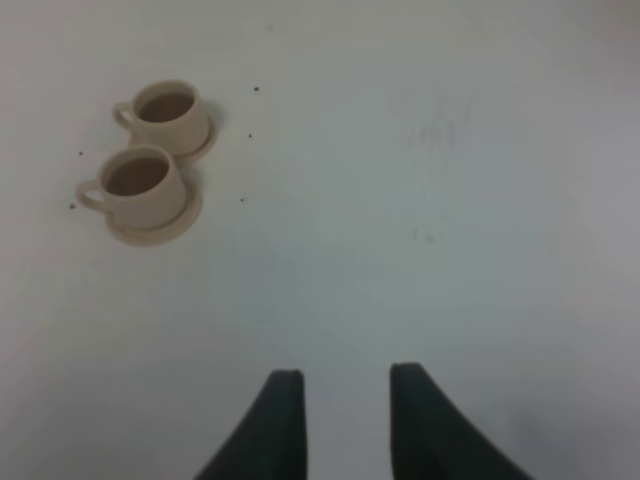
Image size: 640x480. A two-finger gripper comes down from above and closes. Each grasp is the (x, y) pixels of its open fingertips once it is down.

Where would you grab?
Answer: [[94, 215], [195, 175]]

